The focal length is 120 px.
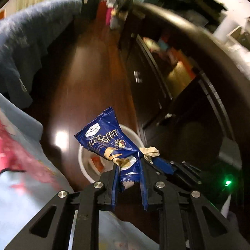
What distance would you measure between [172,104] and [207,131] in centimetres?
17.8

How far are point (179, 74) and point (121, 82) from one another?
496 mm

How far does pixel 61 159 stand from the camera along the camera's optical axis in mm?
528

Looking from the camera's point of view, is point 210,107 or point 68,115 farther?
point 68,115

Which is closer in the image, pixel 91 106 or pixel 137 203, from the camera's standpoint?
pixel 137 203

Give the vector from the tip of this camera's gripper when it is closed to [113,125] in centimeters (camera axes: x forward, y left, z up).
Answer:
(0.7, 1.7, 4.2)

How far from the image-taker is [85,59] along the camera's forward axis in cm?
92.6

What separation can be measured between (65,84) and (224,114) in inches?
34.88

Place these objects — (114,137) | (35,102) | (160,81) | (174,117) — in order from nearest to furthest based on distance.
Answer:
(114,137) < (174,117) < (160,81) < (35,102)

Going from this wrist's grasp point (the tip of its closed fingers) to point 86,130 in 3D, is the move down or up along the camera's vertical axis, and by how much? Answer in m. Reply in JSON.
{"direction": "up", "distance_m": 0.036}

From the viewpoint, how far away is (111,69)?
934 millimetres

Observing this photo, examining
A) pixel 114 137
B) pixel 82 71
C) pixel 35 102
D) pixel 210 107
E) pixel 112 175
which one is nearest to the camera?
pixel 112 175

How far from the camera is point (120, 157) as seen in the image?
11.7 cm

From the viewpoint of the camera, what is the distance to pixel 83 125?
64.4cm

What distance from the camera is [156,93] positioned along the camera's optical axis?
50.5 cm

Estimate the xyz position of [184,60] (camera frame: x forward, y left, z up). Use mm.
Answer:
(391, -244, 270)

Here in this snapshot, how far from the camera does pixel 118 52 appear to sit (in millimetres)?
1105

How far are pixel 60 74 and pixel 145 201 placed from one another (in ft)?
3.252

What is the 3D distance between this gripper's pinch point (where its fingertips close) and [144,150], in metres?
0.081

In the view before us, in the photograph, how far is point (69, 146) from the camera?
571mm

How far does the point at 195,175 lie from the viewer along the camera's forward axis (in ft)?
0.553

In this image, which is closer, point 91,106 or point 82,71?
point 91,106

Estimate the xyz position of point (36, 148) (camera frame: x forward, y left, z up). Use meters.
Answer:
(0.295, 0.284, -0.068)

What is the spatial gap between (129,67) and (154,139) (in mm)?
606

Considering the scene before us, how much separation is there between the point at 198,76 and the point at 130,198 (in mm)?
616

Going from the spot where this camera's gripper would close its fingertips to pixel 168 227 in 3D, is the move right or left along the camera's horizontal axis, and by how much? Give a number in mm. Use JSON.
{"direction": "right", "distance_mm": 16}

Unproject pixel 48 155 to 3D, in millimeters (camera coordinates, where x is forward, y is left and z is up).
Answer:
(517, 404, -153)
